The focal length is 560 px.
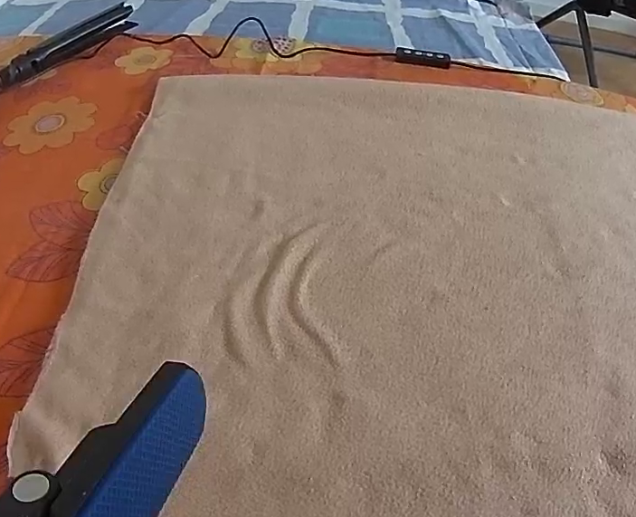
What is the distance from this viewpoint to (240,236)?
1.292ft

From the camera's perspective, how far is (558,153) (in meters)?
0.497

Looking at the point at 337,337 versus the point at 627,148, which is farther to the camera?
the point at 627,148

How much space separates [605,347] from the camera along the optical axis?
335 mm

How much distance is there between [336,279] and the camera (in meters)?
0.370

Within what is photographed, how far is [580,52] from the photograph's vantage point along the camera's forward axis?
1.514 m

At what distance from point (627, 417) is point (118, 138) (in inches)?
18.54

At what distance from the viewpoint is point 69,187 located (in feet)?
1.442

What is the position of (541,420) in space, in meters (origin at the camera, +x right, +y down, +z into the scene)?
(0.126, 0.097, 0.297)

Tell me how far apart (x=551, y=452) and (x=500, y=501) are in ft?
0.143

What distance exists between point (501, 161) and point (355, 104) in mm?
151

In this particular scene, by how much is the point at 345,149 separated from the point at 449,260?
5.72 inches

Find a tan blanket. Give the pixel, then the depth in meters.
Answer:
[427,330], 0.343 meters

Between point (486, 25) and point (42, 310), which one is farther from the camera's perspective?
point (486, 25)

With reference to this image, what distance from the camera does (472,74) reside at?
63.3cm

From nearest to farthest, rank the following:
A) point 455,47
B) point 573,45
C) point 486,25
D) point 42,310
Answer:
1. point 42,310
2. point 455,47
3. point 486,25
4. point 573,45

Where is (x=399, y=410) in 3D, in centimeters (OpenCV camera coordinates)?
(4.3, 8.5, 30.3)

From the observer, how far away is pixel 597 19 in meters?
1.686
